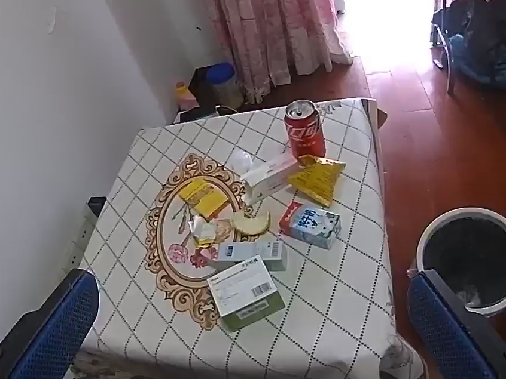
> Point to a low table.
(x=328, y=335)
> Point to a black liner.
(x=475, y=260)
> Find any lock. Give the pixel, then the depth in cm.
Lock not found
